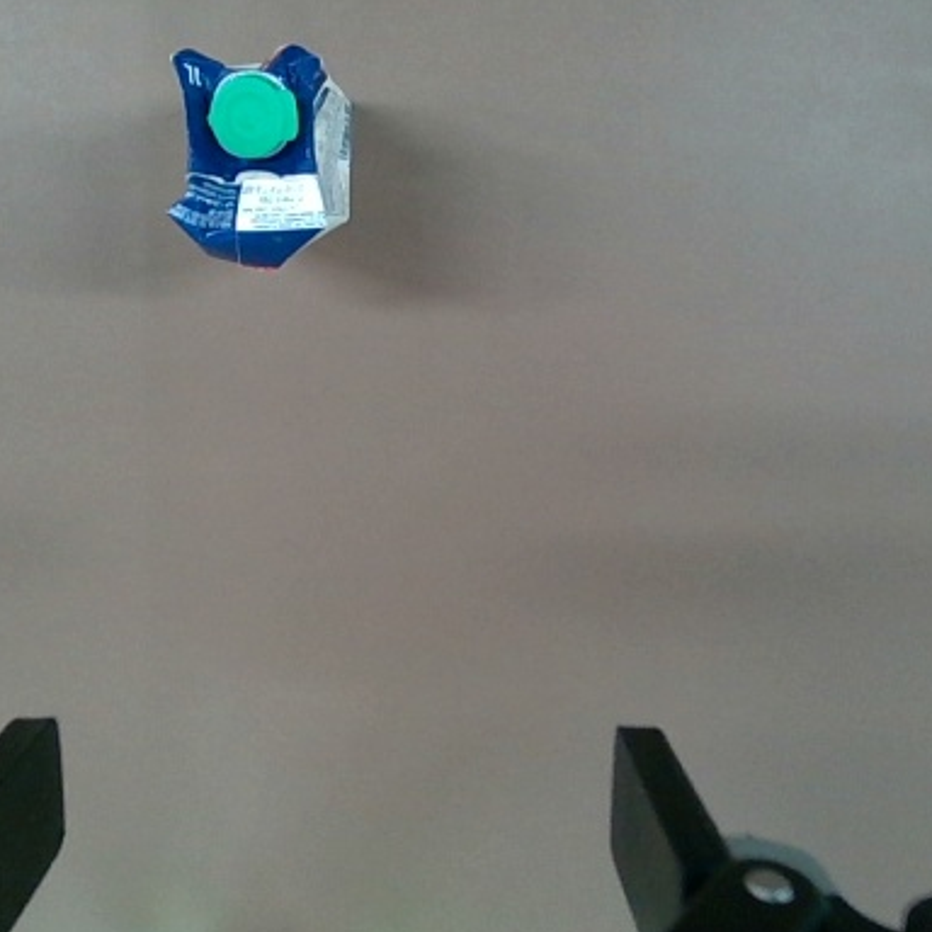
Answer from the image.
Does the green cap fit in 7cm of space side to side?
yes
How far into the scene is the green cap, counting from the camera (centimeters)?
36.1cm
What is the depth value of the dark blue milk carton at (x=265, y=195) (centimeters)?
37.0cm
